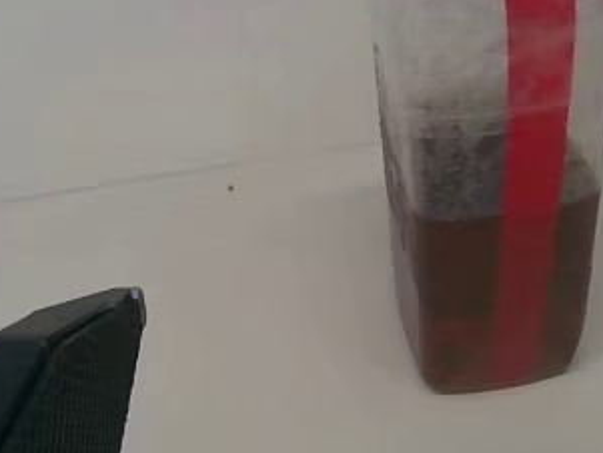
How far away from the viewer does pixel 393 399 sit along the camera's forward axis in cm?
19.2

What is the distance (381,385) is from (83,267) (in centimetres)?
10.4

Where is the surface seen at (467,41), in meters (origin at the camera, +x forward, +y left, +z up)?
(0.140, -0.030, 0.033)

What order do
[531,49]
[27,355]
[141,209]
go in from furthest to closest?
[141,209], [531,49], [27,355]

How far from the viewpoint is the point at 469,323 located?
0.176 meters

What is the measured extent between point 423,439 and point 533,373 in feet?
0.102

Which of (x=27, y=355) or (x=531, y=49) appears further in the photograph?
(x=531, y=49)

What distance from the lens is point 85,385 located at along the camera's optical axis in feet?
0.268

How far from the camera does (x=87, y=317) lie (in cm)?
8.6

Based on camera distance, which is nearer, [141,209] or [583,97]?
[583,97]

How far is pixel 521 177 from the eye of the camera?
0.155m

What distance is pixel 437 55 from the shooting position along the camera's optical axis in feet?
0.465

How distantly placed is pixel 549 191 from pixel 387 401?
0.067 m

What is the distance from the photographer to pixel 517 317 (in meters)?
0.176

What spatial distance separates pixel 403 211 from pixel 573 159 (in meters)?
0.038

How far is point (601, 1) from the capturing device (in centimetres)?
13.7

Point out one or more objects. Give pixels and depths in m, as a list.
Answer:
- drink (491, 289): 0.171 m

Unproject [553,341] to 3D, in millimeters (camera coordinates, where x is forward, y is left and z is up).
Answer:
(182, -59, -27)
